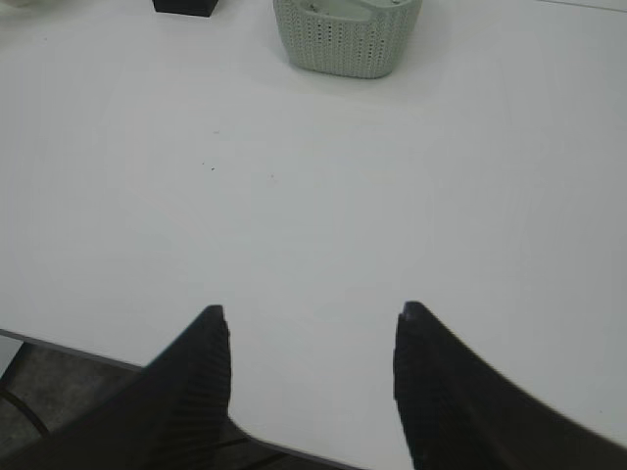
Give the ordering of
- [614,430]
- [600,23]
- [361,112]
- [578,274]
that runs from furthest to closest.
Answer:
[600,23] → [361,112] → [578,274] → [614,430]

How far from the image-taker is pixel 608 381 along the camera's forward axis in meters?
0.33

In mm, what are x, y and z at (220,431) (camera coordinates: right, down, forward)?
(-21, 47, 105)

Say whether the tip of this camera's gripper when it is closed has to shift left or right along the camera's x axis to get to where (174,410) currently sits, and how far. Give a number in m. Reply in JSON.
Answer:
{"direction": "left", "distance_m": 0.021}

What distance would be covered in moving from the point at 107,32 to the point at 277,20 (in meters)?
0.23

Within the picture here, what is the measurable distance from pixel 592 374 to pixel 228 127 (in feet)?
1.22

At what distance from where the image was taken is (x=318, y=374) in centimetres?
33.5

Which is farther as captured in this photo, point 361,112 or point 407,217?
point 361,112

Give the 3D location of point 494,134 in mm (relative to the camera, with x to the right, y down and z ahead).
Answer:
(176, -80, 476)

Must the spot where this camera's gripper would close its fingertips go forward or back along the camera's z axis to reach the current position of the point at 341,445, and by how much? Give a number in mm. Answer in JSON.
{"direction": "forward", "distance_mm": 188}

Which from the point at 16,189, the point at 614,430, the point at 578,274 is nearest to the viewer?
the point at 614,430

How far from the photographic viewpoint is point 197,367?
88 millimetres

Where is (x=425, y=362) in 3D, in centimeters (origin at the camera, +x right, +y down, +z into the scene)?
(2.1, 2.8, 9.2)

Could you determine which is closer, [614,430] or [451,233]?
[614,430]

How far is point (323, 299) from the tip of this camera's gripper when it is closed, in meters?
0.25

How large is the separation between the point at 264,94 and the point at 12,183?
252 millimetres

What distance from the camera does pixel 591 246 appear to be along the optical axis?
0.40 meters

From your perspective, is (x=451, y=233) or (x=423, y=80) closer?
(x=451, y=233)

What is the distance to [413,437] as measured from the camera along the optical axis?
4.06 inches

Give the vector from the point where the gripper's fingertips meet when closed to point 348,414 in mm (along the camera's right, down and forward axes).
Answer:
(23, 106, 199)

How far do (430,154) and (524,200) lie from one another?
0.307ft

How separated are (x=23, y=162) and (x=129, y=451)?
1.537 feet

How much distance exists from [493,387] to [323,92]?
464 millimetres

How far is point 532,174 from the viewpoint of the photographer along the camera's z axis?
1.456ft

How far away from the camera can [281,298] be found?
0.37m

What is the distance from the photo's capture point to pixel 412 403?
0.10m

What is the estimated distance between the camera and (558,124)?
0.48 m
